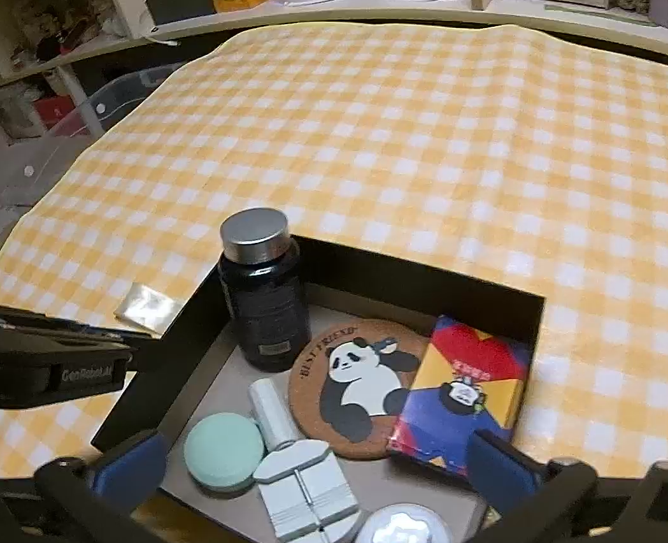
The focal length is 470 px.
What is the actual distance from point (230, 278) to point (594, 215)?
29.2cm

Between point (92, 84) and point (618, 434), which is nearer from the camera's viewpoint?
point (618, 434)

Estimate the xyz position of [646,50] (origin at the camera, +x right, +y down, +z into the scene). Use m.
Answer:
(0.418, -0.308, 0.485)

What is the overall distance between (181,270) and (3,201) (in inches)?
20.61

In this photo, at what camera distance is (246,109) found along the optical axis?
1.753 feet

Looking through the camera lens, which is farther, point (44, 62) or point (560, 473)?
point (44, 62)

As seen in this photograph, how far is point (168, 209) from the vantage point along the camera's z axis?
450 mm

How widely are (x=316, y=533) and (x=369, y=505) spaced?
37mm

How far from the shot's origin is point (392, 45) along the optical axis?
22.48 inches

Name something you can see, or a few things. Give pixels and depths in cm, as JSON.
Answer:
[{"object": "black box", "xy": [437, 272], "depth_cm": 27.1}, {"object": "panda coaster", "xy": [361, 384], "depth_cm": 29.2}, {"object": "mint round case", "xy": [223, 451], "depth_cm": 26.6}, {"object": "white cap", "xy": [402, 534], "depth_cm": 20.0}, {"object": "silver cap", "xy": [256, 237], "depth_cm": 26.5}]

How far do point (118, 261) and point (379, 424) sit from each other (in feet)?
0.958

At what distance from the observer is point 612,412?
253mm

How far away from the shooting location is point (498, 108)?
44.6 cm

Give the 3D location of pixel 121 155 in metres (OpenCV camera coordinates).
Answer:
(-0.258, -0.147, 0.531)

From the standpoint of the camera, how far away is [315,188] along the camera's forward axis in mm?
427

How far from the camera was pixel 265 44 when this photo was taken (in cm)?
64.9

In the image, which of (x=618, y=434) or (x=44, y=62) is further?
(x=44, y=62)

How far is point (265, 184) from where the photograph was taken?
44.4 cm
